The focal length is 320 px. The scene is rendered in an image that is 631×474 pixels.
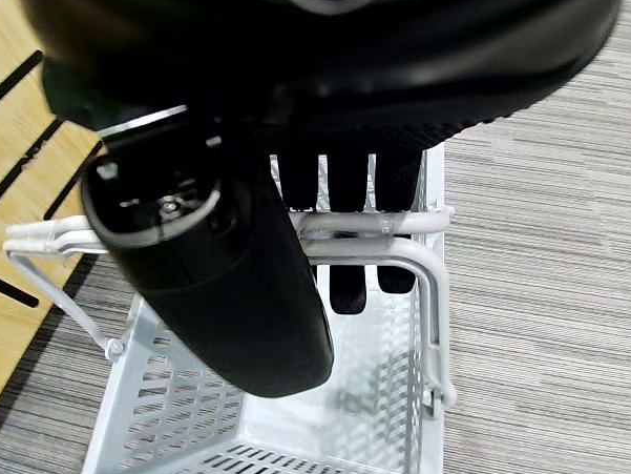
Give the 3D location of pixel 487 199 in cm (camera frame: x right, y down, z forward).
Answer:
(44.9, -9.8, 82.4)

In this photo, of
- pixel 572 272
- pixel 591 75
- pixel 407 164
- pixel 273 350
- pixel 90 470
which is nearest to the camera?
pixel 273 350

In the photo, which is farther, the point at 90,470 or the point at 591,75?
the point at 591,75

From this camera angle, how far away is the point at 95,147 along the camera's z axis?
661mm

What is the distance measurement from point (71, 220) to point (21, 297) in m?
0.548

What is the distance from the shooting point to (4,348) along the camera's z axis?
0.505m

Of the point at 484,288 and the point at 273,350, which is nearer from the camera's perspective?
the point at 273,350

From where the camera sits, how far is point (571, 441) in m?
0.516

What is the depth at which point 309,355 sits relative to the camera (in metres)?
0.084

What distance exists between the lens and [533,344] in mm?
612

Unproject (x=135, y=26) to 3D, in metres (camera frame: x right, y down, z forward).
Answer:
(-0.025, -0.029, 0.045)

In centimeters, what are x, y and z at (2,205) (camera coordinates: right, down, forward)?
(-47.2, -4.7, 48.8)

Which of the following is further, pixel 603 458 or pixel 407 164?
pixel 603 458

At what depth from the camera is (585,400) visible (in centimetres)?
55.1

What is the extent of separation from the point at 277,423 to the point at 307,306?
0.380m

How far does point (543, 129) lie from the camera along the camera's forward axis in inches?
38.27

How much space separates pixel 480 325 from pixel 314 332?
0.668 metres

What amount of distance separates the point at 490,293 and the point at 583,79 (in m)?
0.987

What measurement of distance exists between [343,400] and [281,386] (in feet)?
1.178

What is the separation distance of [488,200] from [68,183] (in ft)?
3.060

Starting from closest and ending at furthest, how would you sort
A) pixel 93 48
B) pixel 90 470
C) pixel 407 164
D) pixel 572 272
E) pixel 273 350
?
pixel 93 48 < pixel 273 350 < pixel 407 164 < pixel 90 470 < pixel 572 272

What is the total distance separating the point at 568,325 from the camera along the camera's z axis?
630 mm

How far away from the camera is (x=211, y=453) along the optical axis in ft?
1.034
